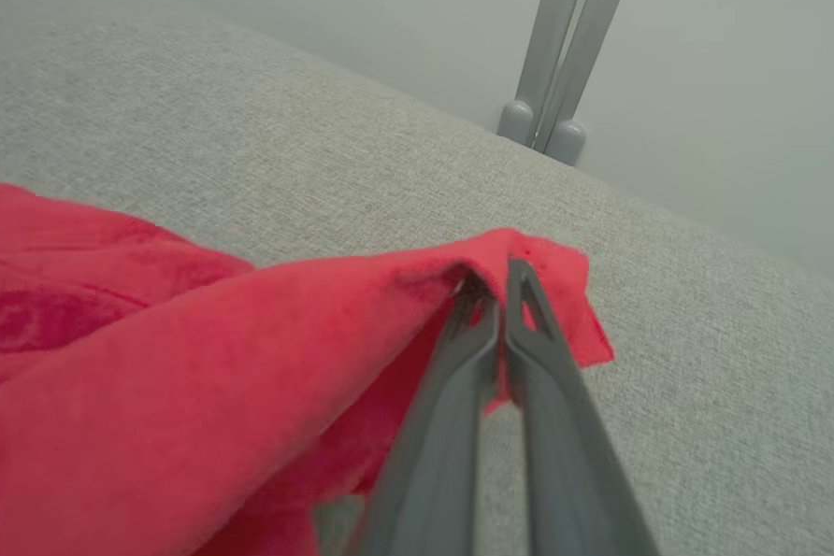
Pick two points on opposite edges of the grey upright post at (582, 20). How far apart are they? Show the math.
Real size ≈ 7.8 cm
Opposite edges: (537, 7), (608, 29)
Apparent size = sqrt((608 - 537)^2 + (29 - 7)^2) = 74 px
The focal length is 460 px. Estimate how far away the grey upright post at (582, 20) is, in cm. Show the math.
Depth = focal length * real size / apparent size = 460 * 7.8 / 74 = 48.5 cm
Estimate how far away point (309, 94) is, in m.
0.273
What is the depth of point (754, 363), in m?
0.201
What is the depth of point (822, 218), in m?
0.505
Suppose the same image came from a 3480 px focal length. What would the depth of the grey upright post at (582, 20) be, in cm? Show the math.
Depth = focal length * real size / apparent size = 3480 * 7.8 / 74 = 366.8 cm
